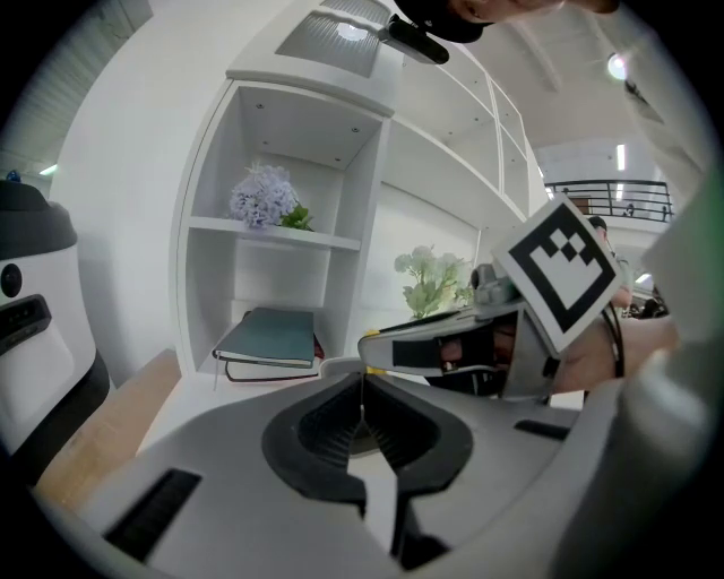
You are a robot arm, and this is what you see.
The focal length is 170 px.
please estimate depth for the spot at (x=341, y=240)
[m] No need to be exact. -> about 0.25 m
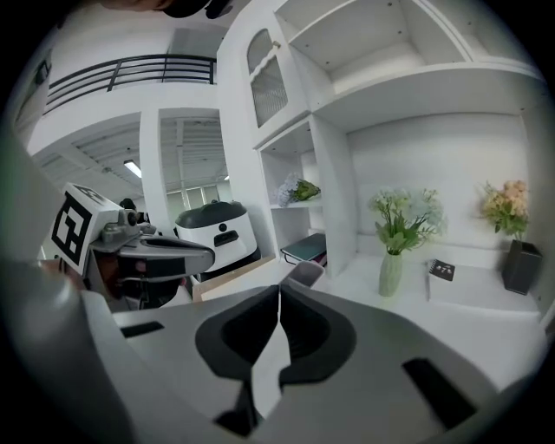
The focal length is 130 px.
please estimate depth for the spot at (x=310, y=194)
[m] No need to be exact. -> about 0.46 m
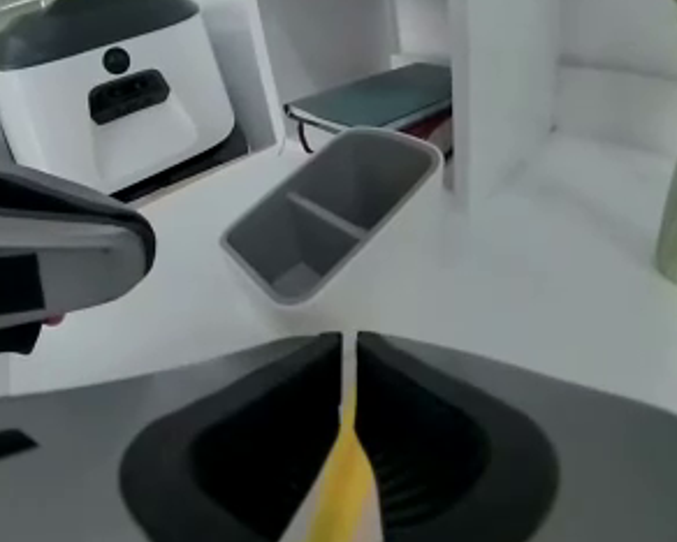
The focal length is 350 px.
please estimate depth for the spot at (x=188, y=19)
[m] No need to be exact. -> about 0.61 m
